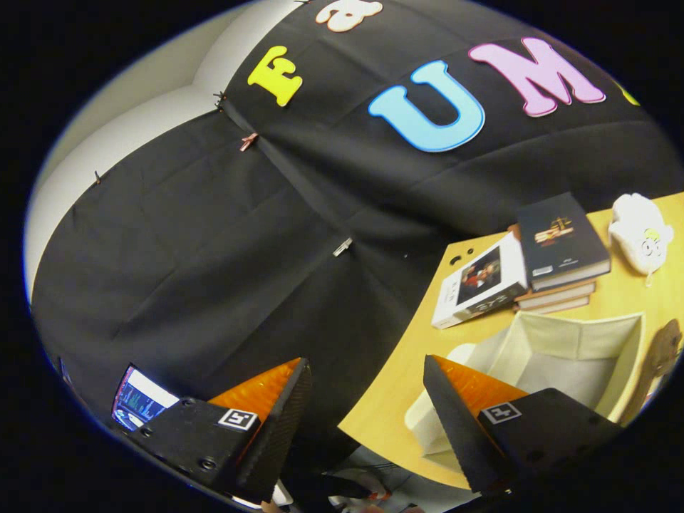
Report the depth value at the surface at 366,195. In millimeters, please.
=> 867mm
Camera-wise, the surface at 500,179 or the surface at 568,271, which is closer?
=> the surface at 568,271
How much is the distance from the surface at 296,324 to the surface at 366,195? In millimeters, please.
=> 618mm
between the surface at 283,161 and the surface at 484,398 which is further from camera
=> the surface at 283,161
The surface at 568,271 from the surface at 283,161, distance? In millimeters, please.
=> 1040mm
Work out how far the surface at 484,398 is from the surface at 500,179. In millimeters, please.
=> 723mm
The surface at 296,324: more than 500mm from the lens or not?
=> yep
